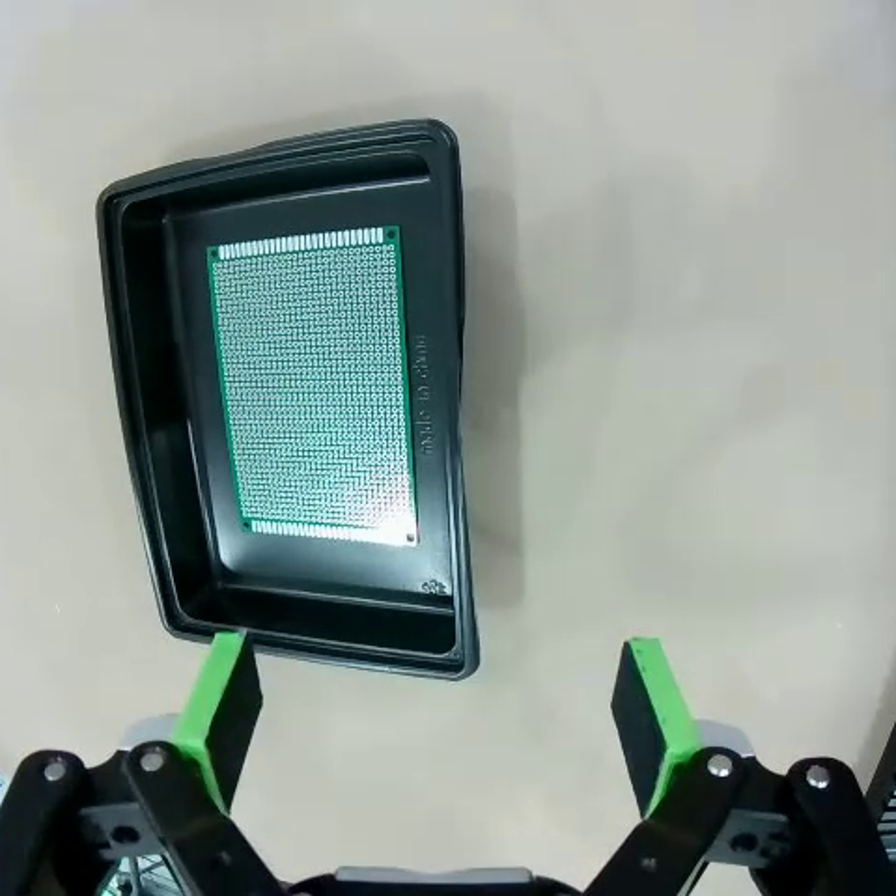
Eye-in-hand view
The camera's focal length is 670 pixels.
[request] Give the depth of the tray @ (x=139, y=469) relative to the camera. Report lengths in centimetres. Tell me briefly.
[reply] About 24.9 centimetres.
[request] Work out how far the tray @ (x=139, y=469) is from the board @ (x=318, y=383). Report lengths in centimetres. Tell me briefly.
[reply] Somewhere around 8.0 centimetres.
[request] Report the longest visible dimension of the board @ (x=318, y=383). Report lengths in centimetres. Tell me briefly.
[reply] Around 11.9 centimetres long.
